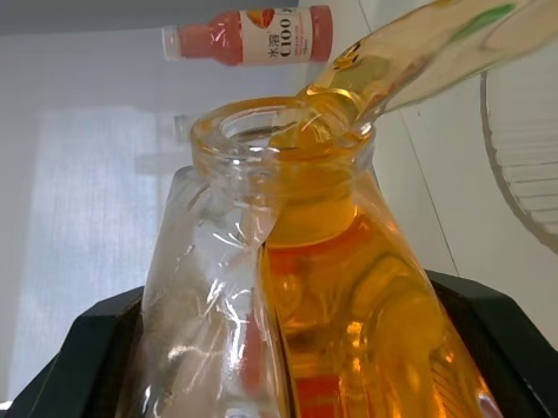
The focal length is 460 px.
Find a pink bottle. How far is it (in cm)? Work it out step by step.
Location: (268, 37)
Edges: (164, 42), (332, 33)
Apparent size = sqrt((332 - 164)**2 + (42 - 33)**2) = 168 px
True size ~ 19.5 cm
Depth = focal length * true size / apparent size = 460 * 19.5 / 168 = 53.4 cm
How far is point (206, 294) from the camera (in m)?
0.076
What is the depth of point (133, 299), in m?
0.082
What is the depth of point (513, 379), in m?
0.064
